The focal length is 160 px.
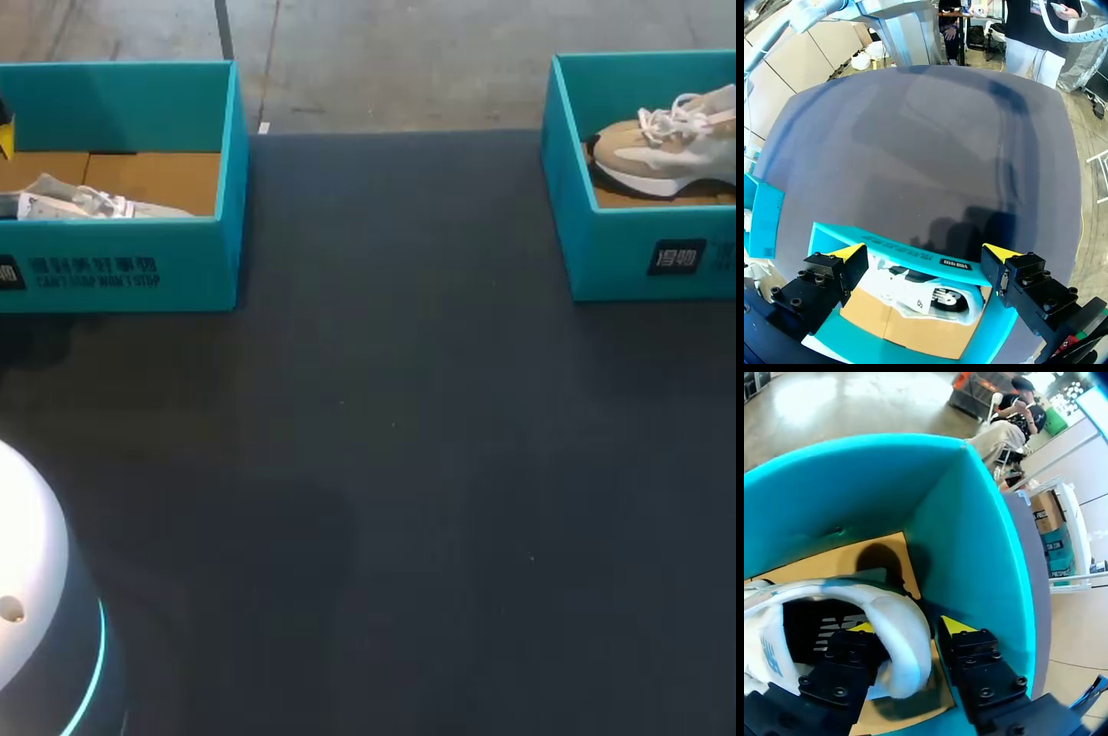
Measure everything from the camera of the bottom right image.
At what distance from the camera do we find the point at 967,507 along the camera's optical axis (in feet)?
0.255

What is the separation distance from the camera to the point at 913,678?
52 mm

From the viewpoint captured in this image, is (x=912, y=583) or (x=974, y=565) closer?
(x=974, y=565)

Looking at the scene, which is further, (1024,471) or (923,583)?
(1024,471)

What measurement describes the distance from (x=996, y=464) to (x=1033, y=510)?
2.925ft

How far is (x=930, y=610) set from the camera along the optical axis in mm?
165

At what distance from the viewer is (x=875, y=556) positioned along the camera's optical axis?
0.171 m

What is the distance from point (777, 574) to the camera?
0.123 metres

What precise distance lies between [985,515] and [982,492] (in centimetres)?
1.1

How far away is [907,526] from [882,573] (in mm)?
56

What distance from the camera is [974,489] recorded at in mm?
69

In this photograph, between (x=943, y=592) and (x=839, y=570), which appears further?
(x=839, y=570)

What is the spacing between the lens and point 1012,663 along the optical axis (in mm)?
66

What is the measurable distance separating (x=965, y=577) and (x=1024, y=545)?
0.852ft

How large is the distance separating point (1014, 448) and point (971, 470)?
1522 millimetres

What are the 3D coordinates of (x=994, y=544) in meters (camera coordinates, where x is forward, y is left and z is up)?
(0.069, -0.032, 0.004)

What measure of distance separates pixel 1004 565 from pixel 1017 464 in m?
2.382

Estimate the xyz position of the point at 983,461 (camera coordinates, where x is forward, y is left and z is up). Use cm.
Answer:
(106.9, -47.8, 74.4)

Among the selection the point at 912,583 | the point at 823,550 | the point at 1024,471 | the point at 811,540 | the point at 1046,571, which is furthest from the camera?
the point at 1024,471

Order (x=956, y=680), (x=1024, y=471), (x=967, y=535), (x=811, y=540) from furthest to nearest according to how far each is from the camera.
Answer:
(x=1024, y=471), (x=811, y=540), (x=967, y=535), (x=956, y=680)

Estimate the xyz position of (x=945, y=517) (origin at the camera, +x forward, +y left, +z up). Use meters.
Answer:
(0.098, -0.012, 0.023)

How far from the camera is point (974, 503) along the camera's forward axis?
7.3cm

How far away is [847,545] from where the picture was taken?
0.528 feet
